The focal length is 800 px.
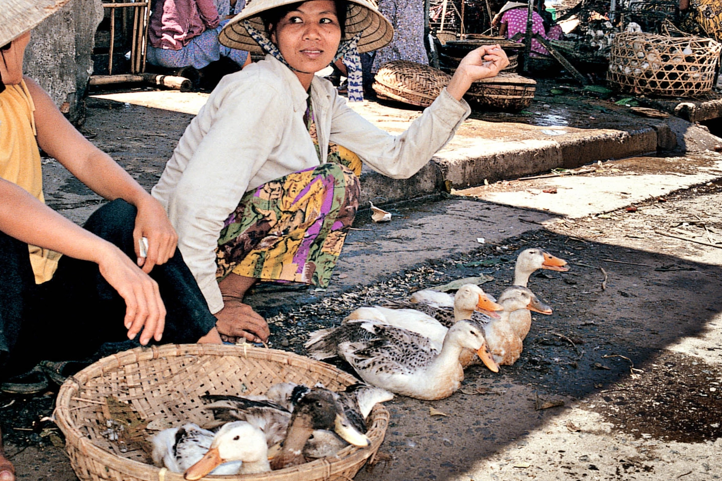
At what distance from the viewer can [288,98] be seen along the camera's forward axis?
9.02 ft

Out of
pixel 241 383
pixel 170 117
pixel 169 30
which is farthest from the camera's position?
pixel 169 30

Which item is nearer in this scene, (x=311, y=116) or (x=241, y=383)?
(x=241, y=383)

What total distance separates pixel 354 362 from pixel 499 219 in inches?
96.3

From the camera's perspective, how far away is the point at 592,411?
262 centimetres

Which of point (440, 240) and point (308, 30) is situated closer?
point (308, 30)

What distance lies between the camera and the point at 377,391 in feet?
7.71

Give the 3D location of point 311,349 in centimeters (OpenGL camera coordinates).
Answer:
(-18, -39, -285)

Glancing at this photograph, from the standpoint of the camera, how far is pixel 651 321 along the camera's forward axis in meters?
3.46

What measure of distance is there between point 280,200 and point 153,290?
89 cm

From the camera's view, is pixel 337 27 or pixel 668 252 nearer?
pixel 337 27

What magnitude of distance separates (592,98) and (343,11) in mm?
6971

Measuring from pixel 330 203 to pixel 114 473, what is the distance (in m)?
1.44

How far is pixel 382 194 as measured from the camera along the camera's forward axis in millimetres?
5110

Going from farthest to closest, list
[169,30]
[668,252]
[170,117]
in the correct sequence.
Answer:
[169,30], [170,117], [668,252]

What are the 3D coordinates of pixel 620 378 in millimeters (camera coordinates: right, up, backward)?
(908, -484, -2881)

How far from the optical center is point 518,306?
312cm

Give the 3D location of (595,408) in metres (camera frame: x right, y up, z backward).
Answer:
(0.75, -0.54, -2.65)

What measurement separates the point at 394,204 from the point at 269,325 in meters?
2.20

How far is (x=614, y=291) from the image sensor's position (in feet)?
12.5

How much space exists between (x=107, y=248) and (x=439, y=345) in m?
1.42

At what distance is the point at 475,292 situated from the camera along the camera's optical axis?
3.10 m

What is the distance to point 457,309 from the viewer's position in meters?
3.16
